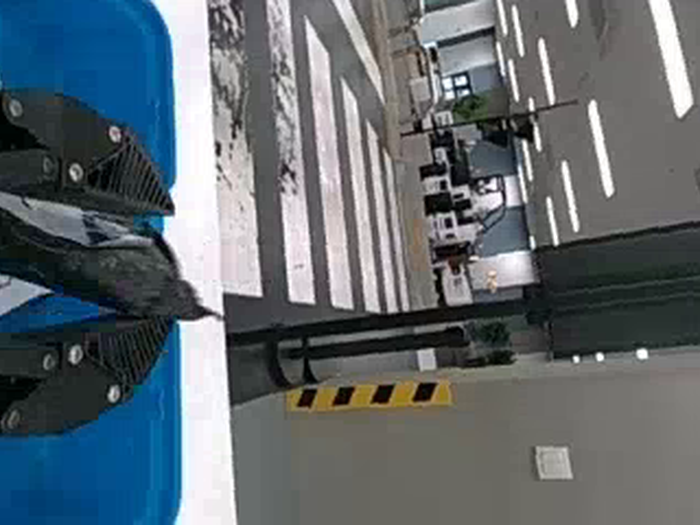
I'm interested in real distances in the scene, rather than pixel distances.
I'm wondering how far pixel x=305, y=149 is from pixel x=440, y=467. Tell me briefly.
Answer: Straight line: 2.00m.
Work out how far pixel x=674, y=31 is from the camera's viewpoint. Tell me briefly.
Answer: 3.74m.
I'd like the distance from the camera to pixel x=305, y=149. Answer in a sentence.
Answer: The camera is 3.05m from pixel x=305, y=149.
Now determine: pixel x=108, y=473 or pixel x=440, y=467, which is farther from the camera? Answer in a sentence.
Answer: Pixel x=440, y=467 is farther.
